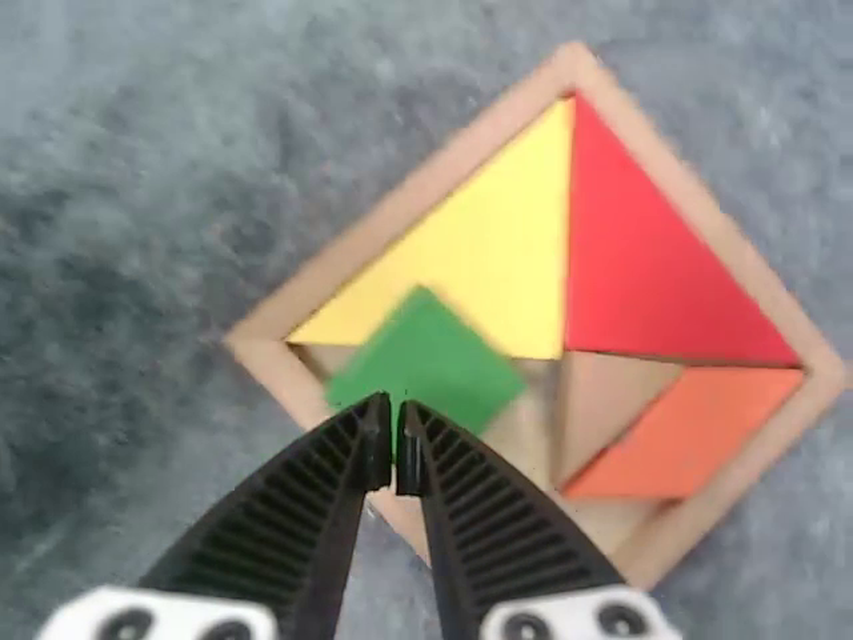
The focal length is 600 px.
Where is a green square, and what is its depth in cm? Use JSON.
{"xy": [424, 362], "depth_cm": 15.2}
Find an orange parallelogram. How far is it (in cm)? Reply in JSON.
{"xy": [693, 432], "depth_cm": 16.2}
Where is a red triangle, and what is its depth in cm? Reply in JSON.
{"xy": [640, 267], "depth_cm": 16.2}
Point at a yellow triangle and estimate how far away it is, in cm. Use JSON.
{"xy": [467, 240], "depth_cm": 15.6}
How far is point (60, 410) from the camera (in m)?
0.150
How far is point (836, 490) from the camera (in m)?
0.177
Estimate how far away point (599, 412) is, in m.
0.159
